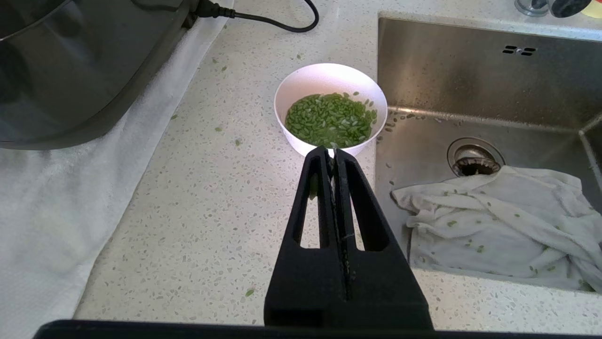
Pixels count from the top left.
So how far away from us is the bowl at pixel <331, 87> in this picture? roughly 14.9 in
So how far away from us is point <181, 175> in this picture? roughly 13.8 in
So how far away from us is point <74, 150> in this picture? roughly 13.8 in
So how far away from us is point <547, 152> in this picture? roughly 22.5 in
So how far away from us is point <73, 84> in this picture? roughly 8.9 in
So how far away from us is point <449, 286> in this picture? roughly 11.2 in
